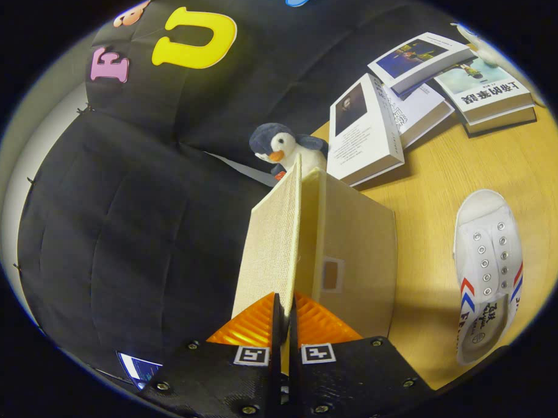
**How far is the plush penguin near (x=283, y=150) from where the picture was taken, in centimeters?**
43.2

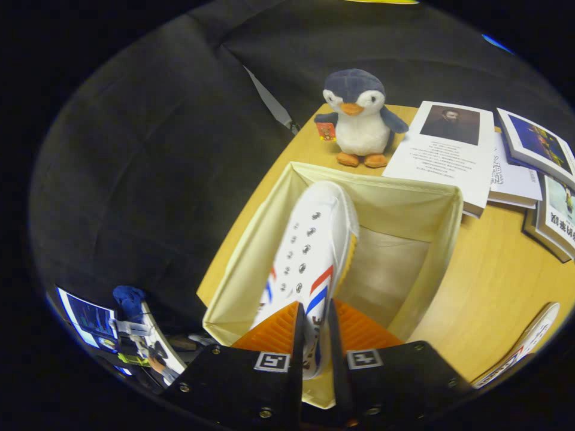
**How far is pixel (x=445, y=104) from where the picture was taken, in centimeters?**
26.2

